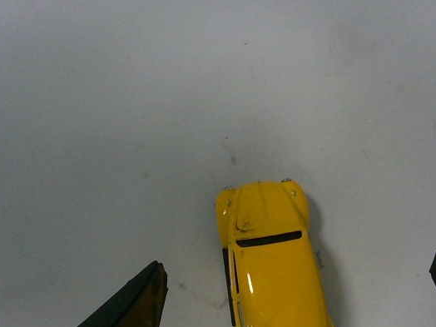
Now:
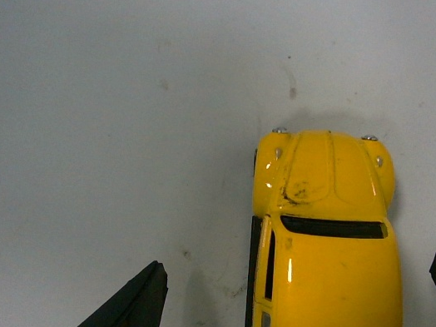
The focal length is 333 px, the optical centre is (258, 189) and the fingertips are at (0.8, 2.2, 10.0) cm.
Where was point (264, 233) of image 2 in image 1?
[229, 255]
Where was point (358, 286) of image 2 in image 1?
[288, 270]
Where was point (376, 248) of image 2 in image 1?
[296, 245]
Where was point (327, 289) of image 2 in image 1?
[270, 276]
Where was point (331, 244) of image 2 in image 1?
[268, 249]
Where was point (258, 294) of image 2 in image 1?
[233, 295]
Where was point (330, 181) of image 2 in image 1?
[263, 212]
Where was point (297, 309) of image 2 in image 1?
[255, 292]
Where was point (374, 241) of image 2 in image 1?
[294, 241]
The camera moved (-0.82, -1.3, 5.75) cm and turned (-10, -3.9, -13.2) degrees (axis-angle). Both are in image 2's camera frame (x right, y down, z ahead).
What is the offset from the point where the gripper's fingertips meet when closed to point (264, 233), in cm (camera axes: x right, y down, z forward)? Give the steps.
Same point in image 1: (229, 255)
Lens distortion: small
With the camera's turn undone = (229, 255) rotated by (10, 3.9, 13.2) degrees = (245, 191)
Disparity in y = 191 - 233 = -42 px
Pixels from centre = 191 - 189 = 2 px
Depth = (focal length × move down - pixels from centre × move ahead) / disparity = (333 × (-1.3) - 2 × 5.75) / (-42) = (-432.9 - 11.5) / (-42) = -444.4 / (-42) = 10.6 cm
Right of the camera = (x - centre x) × depth / focal length = (264 - 258) × 10.6 / 333 = 0.2 cm
Down from the camera = (y - centre y) × depth / focal length = (233 - 189) × 10.6 / 333 = 1.4 cm
Offset = (right, down, depth) - fingertips = (0.2, 1.4, 10.6) - (0.8, 2.2, 10.0) = (-0.6, -0.8, 0.6) cm
Between the fingers? maybe
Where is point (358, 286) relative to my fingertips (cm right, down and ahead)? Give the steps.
Same point in image 1: (288, 270)
Lens distortion: small
With the camera's turn undone = (288, 270) rotated by (10, 3.9, 13.2) degrees = (297, 218)
Disparity in y = 218 - 286 = -68 px
Pixels from centre = 218 - 189 = 29 px
Depth = (focal length × move down - pixels from centre × move ahead) / disparity = (333 × (-1.3) - 29 × 5.75) / (-68) = (-432.9 - 166.75) / (-68) = -599.65 / (-68) = 8.8 cm
Right of the camera = (x - centre x) × depth / focal length = (358 - 258) × 8.8 / 333 = 2.6 cm
Down from the camera = (y - centre y) × depth / focal length = (286 - 189) × 8.8 / 333 = 2.6 cm
Offset = (right, down, depth) - fingertips = (2.6, 2.6, 8.8) - (0.8, 2.2, 10.0) = (1.8, 0.4, -1.2) cm
Between the fingers? yes
